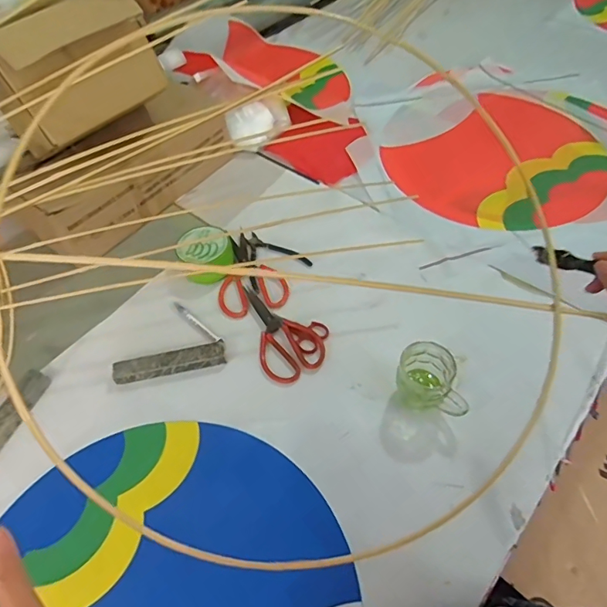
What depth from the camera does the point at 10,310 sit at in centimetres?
70.4

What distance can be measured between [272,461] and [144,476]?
0.601ft

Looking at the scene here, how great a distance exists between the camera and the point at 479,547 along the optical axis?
1.941 ft

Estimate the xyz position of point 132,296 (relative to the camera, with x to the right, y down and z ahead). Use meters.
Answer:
(-0.319, -0.014, 0.872)

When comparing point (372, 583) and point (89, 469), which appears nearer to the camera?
point (372, 583)

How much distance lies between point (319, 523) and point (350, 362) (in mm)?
244

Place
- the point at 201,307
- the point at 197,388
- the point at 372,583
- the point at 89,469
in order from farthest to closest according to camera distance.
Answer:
the point at 201,307 → the point at 197,388 → the point at 89,469 → the point at 372,583

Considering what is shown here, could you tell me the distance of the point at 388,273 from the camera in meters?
0.892

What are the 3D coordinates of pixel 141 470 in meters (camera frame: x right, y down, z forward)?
(-0.233, 0.241, 0.673)

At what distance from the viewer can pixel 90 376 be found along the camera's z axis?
2.500 feet

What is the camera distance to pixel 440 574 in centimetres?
57.4

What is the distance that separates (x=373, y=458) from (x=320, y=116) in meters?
0.876

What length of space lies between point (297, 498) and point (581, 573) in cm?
49.5

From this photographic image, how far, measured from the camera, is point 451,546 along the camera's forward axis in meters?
0.591

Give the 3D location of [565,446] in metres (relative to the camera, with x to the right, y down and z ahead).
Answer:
(0.381, 0.208, 0.679)

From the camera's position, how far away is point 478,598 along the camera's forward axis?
0.563 metres

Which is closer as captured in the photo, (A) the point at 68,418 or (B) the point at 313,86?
(A) the point at 68,418

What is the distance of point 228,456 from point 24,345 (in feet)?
1.349

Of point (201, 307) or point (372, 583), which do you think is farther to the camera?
point (201, 307)

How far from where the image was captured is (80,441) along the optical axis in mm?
687

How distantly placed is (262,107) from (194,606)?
3.258 feet

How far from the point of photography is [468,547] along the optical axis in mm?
591

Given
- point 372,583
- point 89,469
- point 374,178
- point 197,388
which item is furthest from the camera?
point 374,178
